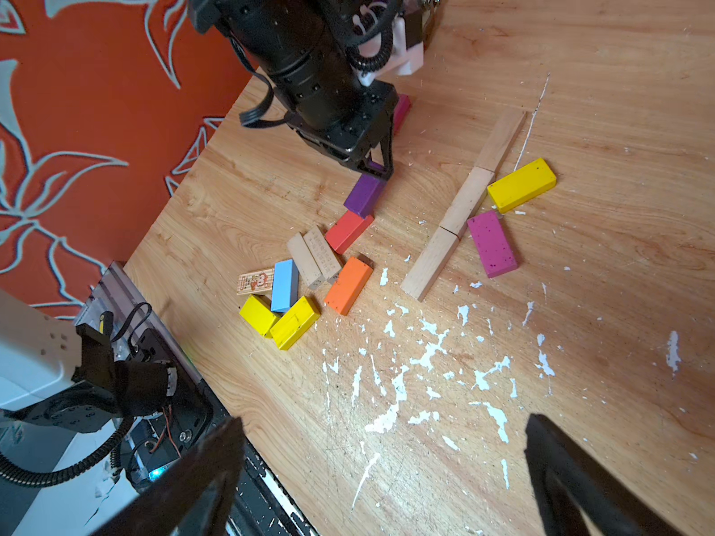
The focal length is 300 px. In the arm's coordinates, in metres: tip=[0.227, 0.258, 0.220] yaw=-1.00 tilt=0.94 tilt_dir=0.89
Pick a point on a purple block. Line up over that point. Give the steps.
Purple block: at (369, 186)
Spot straight below the gripper: (477, 412)
Offset right in the image ≈ -0.095 m
Offset up in the image ≈ 0.227 m
Image right, in the arm's axes = (cos(yaw), sin(yaw)) = (cos(-1.00), sin(-1.00)) = (0.540, -0.841)
Image up, in the arm's axes = (-sin(yaw), cos(yaw)) = (0.841, 0.540)
Move = offset right × image right + offset up × image up = -0.095 × (0.540, -0.841) + 0.227 × (0.841, 0.540) = (0.140, 0.202) m
Target = tip + move = (0.227, 0.258) + (0.140, 0.202) = (0.367, 0.460) m
Length of the move = √(0.140² + 0.202²) = 0.246 m
Lined up before the move (within 0.02 m)? 0.246 ≥ 0.02, so no
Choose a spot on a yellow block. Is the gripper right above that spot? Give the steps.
Yellow block: at (530, 181)
Spot straight below the gripper: (477, 412)
Offset right in the image ≈ 0.076 m
Offset up in the image ≈ 0.200 m
Image right, in the arm's axes = (cos(yaw), sin(yaw)) = (cos(-1.00), sin(-1.00)) = (0.540, -0.841)
Image up, in the arm's axes = (-sin(yaw), cos(yaw)) = (0.841, 0.540)
Move = offset right × image right + offset up × image up = 0.076 × (0.540, -0.841) + 0.200 × (0.841, 0.540) = (0.209, 0.044) m
Target = tip + move = (0.227, 0.258) + (0.209, 0.044) = (0.436, 0.302) m
Length of the move = √(0.209² + 0.044²) = 0.214 m
Lined up (within 0.02 m)? 0.214 ≥ 0.02, so no
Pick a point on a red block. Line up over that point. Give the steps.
Red block: at (351, 226)
Spot straight below the gripper: (477, 412)
Offset right in the image ≈ -0.125 m
Offset up in the image ≈ 0.191 m
Image right, in the arm's axes = (cos(yaw), sin(yaw)) = (cos(-1.00), sin(-1.00)) = (0.540, -0.841)
Image up, in the arm's axes = (-sin(yaw), cos(yaw)) = (0.841, 0.540)
Move = offset right × image right + offset up × image up = -0.125 × (0.540, -0.841) + 0.191 × (0.841, 0.540) = (0.093, 0.208) m
Target = tip + move = (0.227, 0.258) + (0.093, 0.208) = (0.320, 0.466) m
Length of the move = √(0.093² + 0.208²) = 0.228 m
Lined up before the move (within 0.02 m)? 0.228 ≥ 0.02, so no
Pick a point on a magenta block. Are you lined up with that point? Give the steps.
Magenta block: at (488, 235)
Spot straight below the gripper: (477, 412)
Offset right in the image ≈ 0.030 m
Offset up in the image ≈ 0.152 m
Image right, in the arm's axes = (cos(yaw), sin(yaw)) = (cos(-1.00), sin(-1.00)) = (0.540, -0.841)
Image up, in the arm's axes = (-sin(yaw), cos(yaw)) = (0.841, 0.540)
Move = offset right × image right + offset up × image up = 0.030 × (0.540, -0.841) + 0.152 × (0.841, 0.540) = (0.144, 0.057) m
Target = tip + move = (0.227, 0.258) + (0.144, 0.057) = (0.371, 0.315) m
Length of the move = √(0.144² + 0.057²) = 0.155 m
Lined up (within 0.02 m)? 0.155 ≥ 0.02, so no
